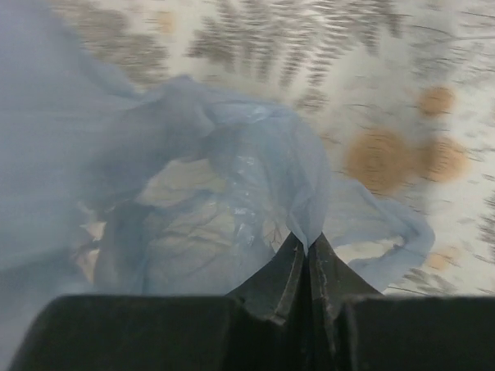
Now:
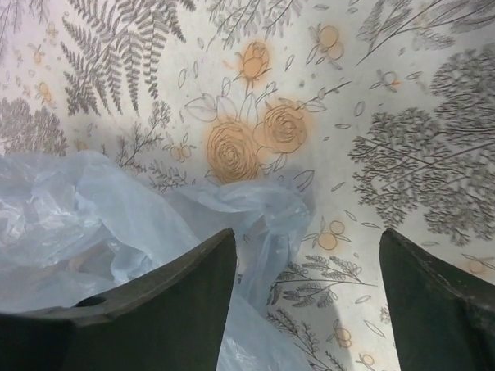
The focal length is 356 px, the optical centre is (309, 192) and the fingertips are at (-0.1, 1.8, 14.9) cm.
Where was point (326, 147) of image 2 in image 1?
[469, 188]
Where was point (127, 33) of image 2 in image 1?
[312, 22]
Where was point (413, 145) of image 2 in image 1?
out of view
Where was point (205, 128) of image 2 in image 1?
[358, 132]
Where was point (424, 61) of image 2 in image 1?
out of view
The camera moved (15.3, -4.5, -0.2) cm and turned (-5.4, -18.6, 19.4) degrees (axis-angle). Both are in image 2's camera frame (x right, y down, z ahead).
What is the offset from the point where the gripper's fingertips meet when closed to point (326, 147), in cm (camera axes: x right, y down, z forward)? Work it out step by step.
In image 1: (469, 188)
Lens distortion: small
Without the rotation = (469, 188) rotated by (5.4, 18.6, -19.4) degrees = (619, 60)
Disparity in x = 619 - 326 = 293 px
Pixels from centre = 619 - 309 = 310 px
Depth = (focal length · move right - pixels from centre · move ahead) / disparity = (356 · 15.3 - 310 · (-0.2)) / 293 = (5446.8 - (-62)) / 293 = 5508.8 / 293 = 18.8 cm
Right of the camera = (x - centre x) · depth / focal length = (326 - 309) · 18.8 / 356 = 0.9 cm
Down from the camera = (y - centre y) · depth / focal length = (147 - 192) · 18.8 / 356 = -2.4 cm
Offset = (right, down, depth) - fingertips = (0.9, -2.4, 18.8) - (-0.1, 1.8, 14.9) = (1.0, -4.2, 3.9) cm
Between the fingers? no
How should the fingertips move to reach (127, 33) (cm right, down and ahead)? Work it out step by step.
In image 1: (312, 22)
Lens distortion: small
Without the rotation = (312, 22) rotated by (5.4, 18.6, -19.4) degrees = (364, -38)
Disparity in x = 364 - 127 = 237 px
Pixels from centre = 364 - 309 = 55 px
Depth = (focal length · move right - pixels from centre · move ahead) / disparity = (356 · 15.3 - 55 · (-0.2)) / 237 = (5446.8 - (-11)) / 237 = 5457.8 / 237 = 23.0 cm
Right of the camera ≈ -11.9 cm
Down from the camera ≈ -10.4 cm
Offset = (right, down, depth) - fingertips = (-11.9, -10.4, 23.0) - (-0.1, 1.8, 14.9) = (-11.8, -12.2, 8.1) cm
Between the fingers? no
